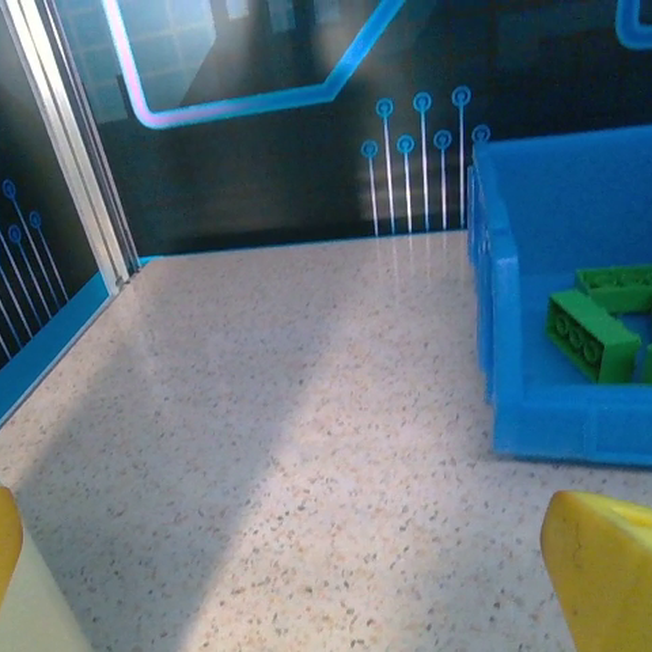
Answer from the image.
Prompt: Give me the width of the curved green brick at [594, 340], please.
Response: Roughly 0.035 m.

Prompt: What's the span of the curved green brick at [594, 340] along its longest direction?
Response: It's about 0.069 m long.

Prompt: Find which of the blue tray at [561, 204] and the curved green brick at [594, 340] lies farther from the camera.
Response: The blue tray sits farther back.

